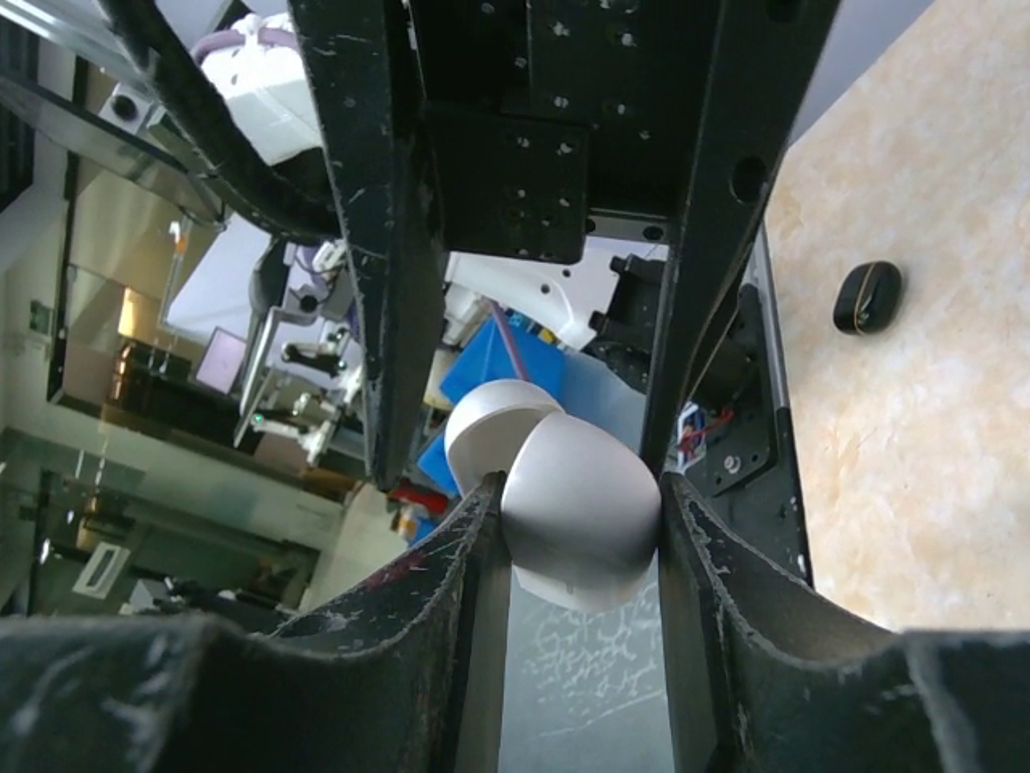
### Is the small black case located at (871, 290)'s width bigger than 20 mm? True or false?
True

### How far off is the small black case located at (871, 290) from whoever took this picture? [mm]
470 mm

